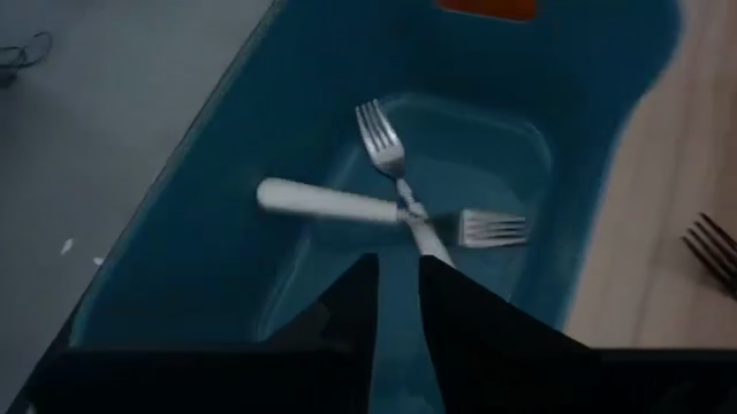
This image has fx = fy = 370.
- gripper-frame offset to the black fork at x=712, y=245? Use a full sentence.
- Go 0.194 m to the right, 0.040 m down and 0.105 m forward.
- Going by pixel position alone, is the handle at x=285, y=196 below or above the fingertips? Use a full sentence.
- The handle at x=285, y=196 appears above the fingertips in the frame.
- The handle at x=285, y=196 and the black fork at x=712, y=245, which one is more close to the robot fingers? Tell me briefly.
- That's the handle.
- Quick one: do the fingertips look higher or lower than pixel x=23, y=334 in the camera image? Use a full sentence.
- The fingertips are higher in the camera image.
